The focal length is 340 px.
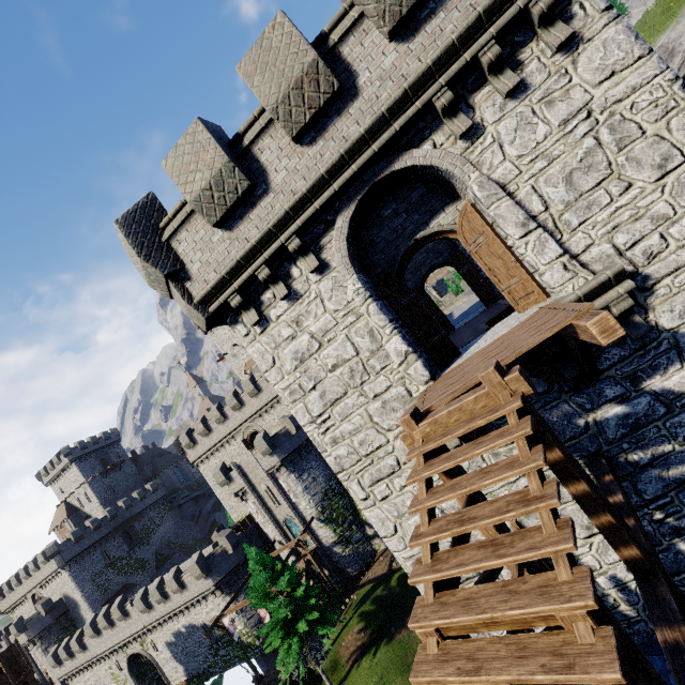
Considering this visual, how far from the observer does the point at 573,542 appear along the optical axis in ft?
9.19

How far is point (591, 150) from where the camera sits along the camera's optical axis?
241 inches

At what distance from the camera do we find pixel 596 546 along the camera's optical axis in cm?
686

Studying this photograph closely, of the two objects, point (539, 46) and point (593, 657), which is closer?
point (593, 657)

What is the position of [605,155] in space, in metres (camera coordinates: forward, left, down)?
(6.08, -4.67, -3.32)

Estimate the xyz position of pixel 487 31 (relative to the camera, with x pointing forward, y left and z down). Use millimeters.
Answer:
(6059, -2565, -5500)

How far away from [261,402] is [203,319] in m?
32.5

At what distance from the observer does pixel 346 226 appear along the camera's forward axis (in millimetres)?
7508

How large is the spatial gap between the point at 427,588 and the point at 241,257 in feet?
23.0

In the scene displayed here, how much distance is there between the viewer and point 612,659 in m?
2.27

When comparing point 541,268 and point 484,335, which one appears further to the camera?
point 484,335

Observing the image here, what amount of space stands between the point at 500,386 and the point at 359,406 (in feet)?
13.5

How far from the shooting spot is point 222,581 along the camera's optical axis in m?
35.3

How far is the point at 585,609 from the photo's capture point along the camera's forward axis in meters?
2.51

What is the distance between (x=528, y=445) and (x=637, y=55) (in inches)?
276

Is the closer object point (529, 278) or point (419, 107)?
point (419, 107)

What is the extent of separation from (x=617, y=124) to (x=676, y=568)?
825 centimetres

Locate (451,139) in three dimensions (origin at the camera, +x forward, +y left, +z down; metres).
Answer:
(6.78, -2.15, -4.01)

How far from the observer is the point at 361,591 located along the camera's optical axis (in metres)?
31.1

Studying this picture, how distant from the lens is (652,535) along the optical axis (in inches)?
258

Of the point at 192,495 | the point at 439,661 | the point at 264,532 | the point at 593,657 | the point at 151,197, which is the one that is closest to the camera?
the point at 593,657

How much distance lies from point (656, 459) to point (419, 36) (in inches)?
354

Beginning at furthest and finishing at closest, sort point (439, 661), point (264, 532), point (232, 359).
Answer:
1. point (232, 359)
2. point (264, 532)
3. point (439, 661)
